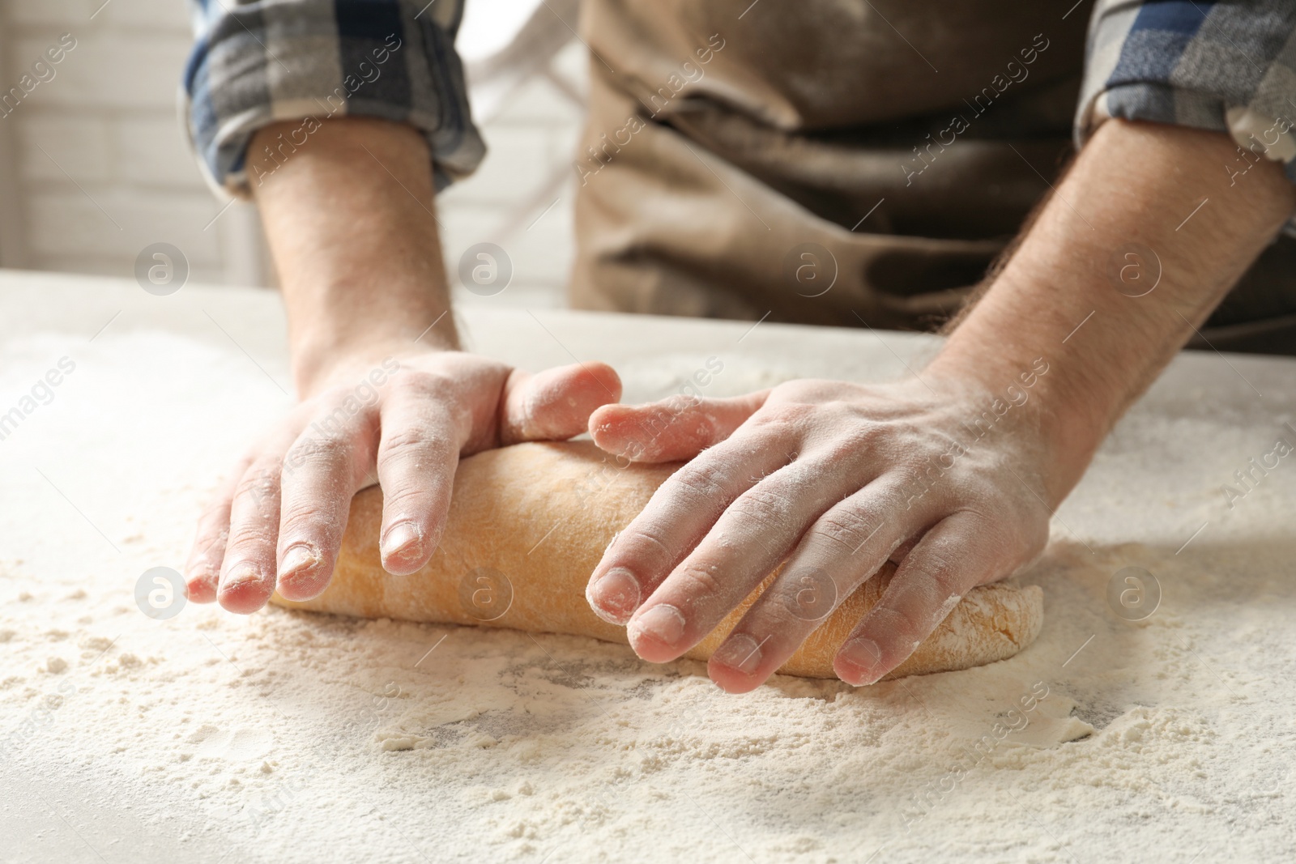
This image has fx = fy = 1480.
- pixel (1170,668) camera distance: 523 mm
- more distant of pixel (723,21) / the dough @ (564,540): pixel (723,21)
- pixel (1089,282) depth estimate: 605 mm
